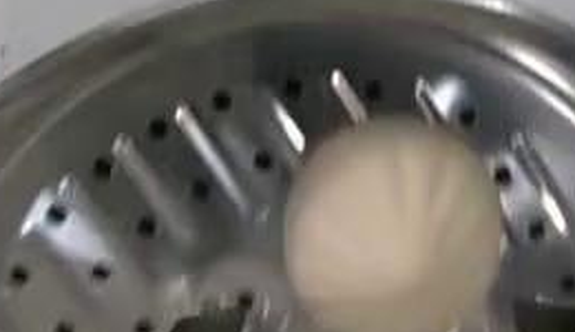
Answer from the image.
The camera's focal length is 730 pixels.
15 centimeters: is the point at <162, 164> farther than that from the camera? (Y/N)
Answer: Y
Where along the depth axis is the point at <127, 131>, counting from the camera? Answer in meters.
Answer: 0.251 meters
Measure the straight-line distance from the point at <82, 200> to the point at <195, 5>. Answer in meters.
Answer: 0.103 meters
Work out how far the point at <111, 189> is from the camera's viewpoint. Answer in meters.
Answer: 0.254 meters
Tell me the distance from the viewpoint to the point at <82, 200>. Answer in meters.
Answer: 0.255 meters
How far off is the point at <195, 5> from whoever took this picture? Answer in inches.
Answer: 7.0 inches
